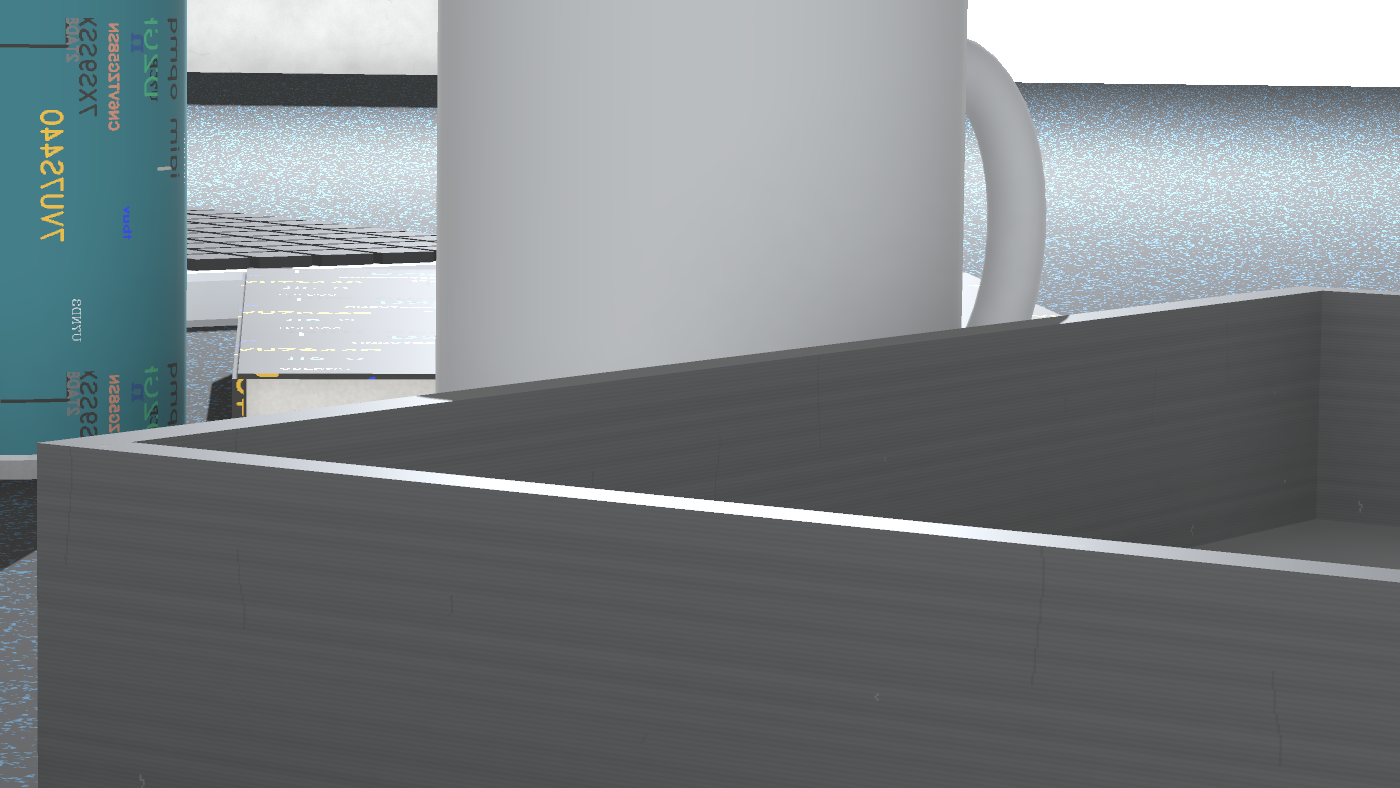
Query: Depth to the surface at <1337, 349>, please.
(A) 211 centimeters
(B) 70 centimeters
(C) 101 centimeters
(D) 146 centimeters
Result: B
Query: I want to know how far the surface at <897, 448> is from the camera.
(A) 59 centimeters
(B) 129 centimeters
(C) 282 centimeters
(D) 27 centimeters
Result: A
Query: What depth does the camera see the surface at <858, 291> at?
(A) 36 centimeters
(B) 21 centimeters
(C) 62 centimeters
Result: C
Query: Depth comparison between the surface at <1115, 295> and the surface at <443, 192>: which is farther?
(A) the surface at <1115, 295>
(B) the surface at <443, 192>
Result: A
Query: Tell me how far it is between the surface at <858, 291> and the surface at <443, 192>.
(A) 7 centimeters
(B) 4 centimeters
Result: A
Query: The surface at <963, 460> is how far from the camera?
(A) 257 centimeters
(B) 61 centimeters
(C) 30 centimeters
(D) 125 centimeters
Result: B
